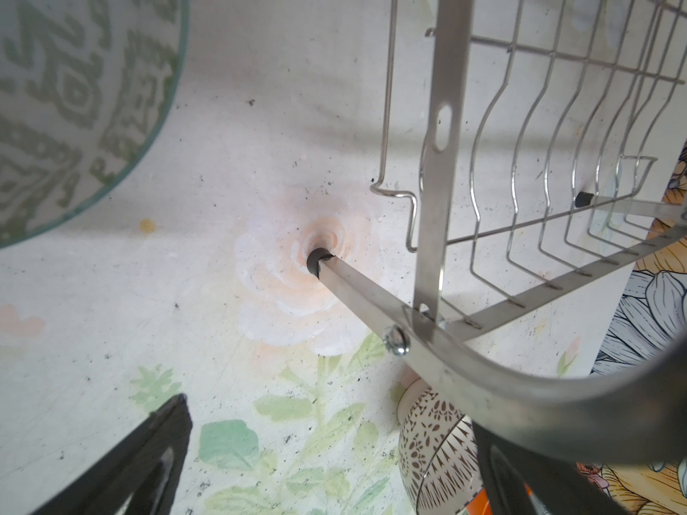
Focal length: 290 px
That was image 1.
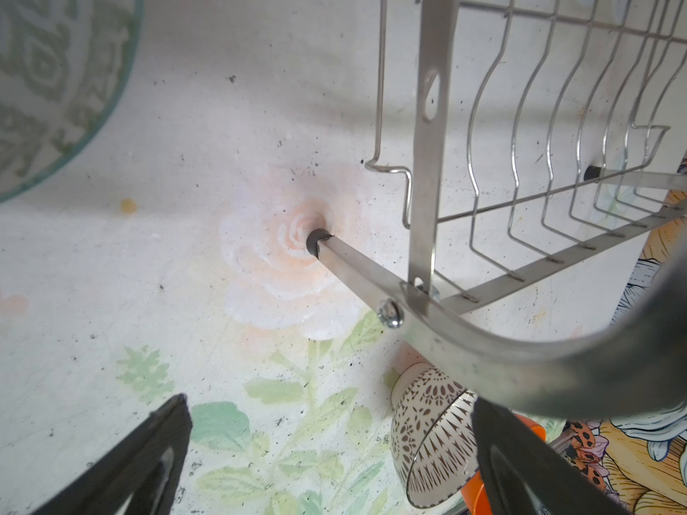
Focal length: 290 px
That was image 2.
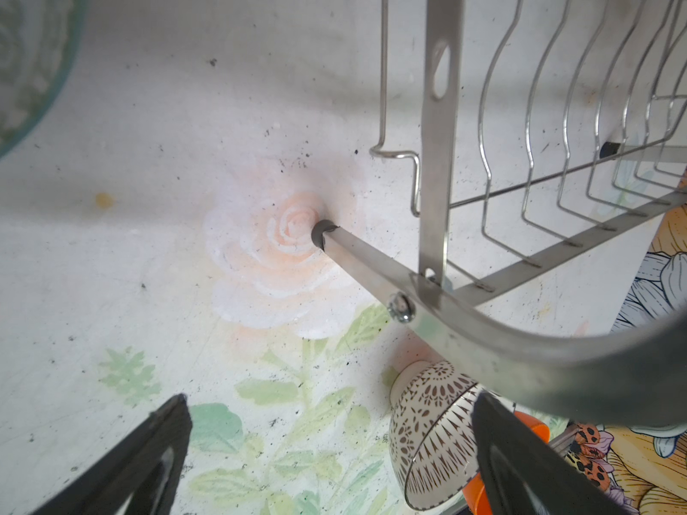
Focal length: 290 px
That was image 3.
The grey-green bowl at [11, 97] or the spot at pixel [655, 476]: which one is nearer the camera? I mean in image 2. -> the grey-green bowl at [11, 97]
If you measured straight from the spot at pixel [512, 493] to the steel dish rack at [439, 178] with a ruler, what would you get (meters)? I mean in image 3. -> They're about 0.086 meters apart.
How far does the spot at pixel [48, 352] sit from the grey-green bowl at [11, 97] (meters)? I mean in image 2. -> My estimate is 0.099 meters.
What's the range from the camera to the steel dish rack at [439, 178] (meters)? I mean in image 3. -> Approximately 0.086 meters.
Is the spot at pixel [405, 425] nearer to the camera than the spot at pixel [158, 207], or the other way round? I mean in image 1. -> The spot at pixel [158, 207] sits closer.
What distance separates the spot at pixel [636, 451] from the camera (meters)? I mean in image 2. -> Close to 0.551 meters.
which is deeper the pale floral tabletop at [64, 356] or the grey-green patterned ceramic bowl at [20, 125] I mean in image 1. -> I think the pale floral tabletop.
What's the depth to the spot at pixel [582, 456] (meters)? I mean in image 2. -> 0.619 meters.
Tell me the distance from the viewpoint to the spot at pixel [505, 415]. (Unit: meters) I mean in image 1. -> 0.066 meters.
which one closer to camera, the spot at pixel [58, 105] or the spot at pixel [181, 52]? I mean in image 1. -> It looks like the spot at pixel [181, 52] is nearer.
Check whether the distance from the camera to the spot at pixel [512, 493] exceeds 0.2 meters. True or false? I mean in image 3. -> false
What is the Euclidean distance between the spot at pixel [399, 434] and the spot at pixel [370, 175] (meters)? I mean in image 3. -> My estimate is 0.165 meters.
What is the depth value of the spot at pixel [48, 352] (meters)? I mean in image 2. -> It's roughly 0.125 meters from the lens.
